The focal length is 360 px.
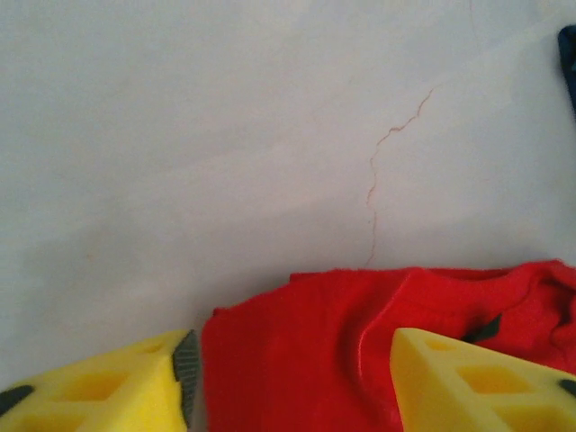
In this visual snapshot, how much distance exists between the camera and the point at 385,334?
0.136m

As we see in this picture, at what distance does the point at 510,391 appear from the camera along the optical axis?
0.067 metres

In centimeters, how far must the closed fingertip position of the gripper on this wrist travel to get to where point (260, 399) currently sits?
3.5

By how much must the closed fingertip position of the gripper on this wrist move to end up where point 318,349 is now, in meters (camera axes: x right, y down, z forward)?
(0.009, 0.011, 0.028)

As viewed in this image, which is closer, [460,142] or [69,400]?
[69,400]

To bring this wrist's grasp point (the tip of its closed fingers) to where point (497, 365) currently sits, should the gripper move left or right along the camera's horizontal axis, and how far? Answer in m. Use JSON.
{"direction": "right", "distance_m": 0.040}

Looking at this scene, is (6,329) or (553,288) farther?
(553,288)

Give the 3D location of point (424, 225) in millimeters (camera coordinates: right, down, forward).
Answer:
(76, 6, 197)

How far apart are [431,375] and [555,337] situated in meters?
0.175

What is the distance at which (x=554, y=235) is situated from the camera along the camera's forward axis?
0.859 feet

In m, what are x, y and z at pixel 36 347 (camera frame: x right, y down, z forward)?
(-0.078, 0.041, 0.109)

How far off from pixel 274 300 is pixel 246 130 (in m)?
0.073

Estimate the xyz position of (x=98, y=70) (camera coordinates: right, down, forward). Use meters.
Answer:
(-0.068, -0.052, 0.126)

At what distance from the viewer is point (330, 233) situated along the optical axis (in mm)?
166

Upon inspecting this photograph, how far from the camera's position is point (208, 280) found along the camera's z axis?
137 mm

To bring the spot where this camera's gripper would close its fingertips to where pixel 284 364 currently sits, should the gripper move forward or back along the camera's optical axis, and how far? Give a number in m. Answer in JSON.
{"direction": "forward", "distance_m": 0.024}

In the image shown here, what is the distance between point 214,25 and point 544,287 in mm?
217

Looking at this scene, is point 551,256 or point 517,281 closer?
point 517,281

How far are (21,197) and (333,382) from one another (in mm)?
120

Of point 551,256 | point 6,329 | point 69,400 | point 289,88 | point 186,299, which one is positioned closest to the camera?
point 69,400

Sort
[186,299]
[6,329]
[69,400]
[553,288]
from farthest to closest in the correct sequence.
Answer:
[553,288]
[186,299]
[6,329]
[69,400]

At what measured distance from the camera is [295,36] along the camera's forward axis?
168mm

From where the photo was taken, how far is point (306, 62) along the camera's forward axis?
170mm

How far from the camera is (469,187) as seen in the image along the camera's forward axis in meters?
0.219

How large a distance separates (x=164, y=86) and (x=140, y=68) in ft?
0.033

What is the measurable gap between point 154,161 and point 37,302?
0.060m

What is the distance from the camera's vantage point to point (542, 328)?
0.613 feet
